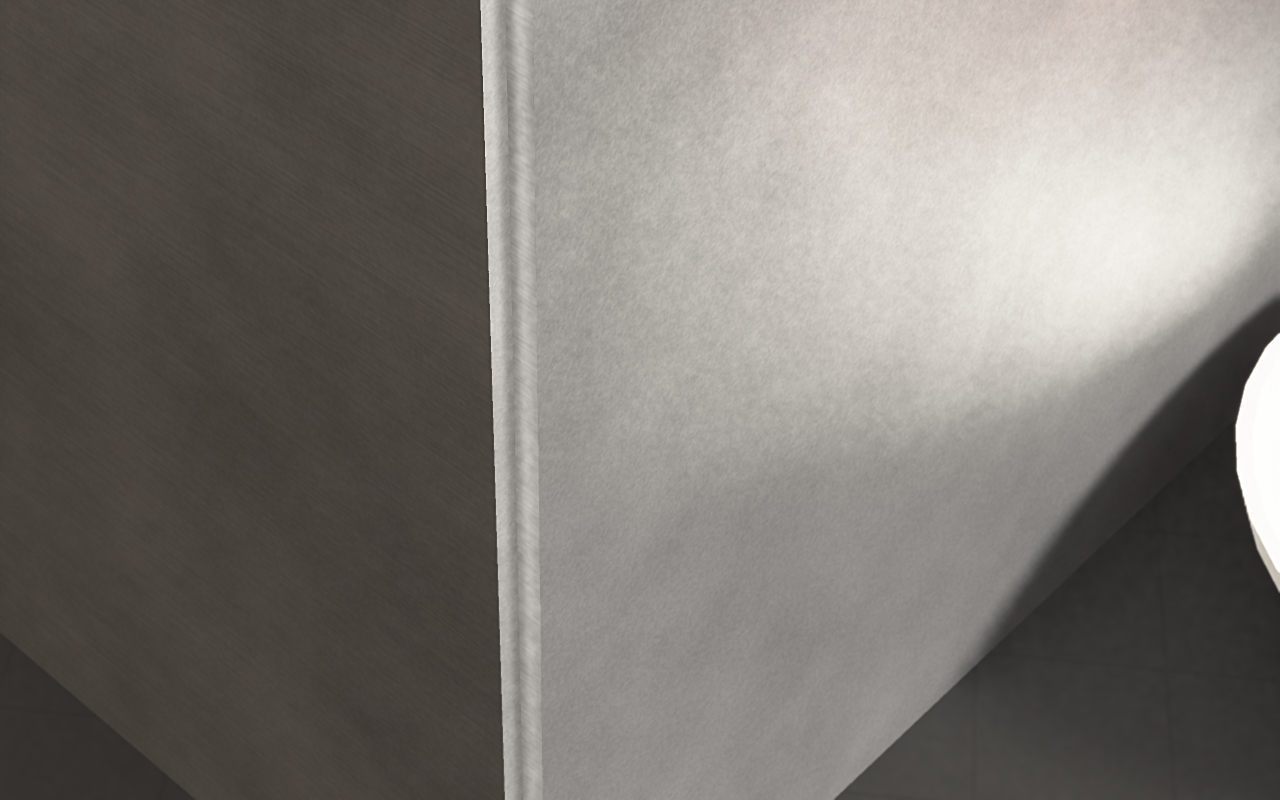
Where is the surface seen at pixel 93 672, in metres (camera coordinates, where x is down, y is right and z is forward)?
(0.048, -0.097, 0.416)

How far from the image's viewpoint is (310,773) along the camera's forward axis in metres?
0.37

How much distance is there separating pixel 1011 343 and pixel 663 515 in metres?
0.09

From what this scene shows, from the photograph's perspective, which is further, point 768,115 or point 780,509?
point 780,509

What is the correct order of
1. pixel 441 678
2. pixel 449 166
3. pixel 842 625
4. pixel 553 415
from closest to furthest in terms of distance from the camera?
pixel 449 166
pixel 553 415
pixel 441 678
pixel 842 625

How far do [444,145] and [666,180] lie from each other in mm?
30

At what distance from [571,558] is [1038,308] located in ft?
0.37

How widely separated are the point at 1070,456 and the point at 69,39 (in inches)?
7.97

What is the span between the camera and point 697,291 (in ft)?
0.95

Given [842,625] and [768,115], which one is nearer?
[768,115]

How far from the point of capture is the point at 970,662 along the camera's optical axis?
0.44 meters

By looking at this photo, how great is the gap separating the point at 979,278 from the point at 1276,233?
0.396 feet

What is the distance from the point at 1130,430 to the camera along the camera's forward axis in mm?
442

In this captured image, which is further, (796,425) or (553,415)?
(796,425)

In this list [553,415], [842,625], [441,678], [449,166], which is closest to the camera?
[449,166]

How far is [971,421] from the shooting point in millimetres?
379

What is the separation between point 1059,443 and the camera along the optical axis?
416 mm

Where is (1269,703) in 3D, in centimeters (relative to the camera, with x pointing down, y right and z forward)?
(5.6, 11.6, 43.5)

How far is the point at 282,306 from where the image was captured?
298 millimetres

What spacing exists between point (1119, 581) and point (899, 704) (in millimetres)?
63

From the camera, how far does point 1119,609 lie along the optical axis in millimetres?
451

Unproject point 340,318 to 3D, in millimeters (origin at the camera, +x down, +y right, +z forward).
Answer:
(-10, -37, 289)

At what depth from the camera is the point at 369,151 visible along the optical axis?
0.27 meters
